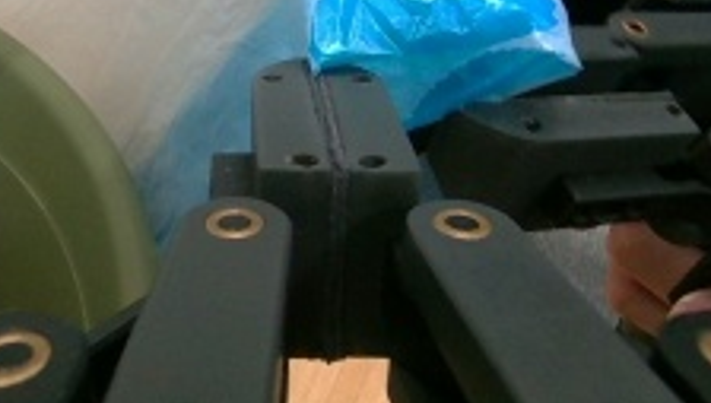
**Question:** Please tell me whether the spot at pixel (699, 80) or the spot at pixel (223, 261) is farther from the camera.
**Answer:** The spot at pixel (699, 80)

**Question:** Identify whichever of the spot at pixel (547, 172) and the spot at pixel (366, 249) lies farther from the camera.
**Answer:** The spot at pixel (547, 172)

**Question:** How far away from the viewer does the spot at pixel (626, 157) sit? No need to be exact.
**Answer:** Roughly 14 centimeters

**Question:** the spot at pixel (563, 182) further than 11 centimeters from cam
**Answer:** Yep

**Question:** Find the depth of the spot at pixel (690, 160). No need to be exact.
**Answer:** Roughly 14 centimeters

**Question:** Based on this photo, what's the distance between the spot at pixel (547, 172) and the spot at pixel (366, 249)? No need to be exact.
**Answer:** Roughly 6 centimeters

